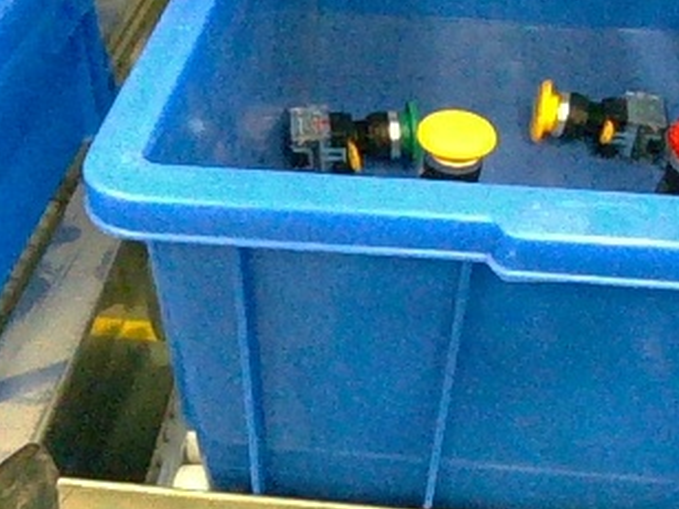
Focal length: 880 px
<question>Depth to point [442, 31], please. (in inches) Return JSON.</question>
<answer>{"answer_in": 26.4}</answer>
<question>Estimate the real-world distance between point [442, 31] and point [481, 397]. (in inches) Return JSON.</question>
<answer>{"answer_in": 17.3}</answer>
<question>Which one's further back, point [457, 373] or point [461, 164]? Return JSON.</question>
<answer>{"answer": "point [461, 164]"}</answer>
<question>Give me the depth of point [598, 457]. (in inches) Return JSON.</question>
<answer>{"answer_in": 11.9}</answer>
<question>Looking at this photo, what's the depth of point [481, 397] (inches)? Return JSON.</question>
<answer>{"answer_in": 11.3}</answer>
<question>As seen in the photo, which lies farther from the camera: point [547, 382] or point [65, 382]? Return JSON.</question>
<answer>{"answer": "point [65, 382]"}</answer>
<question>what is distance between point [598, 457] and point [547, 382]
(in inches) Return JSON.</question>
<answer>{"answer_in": 1.8}</answer>
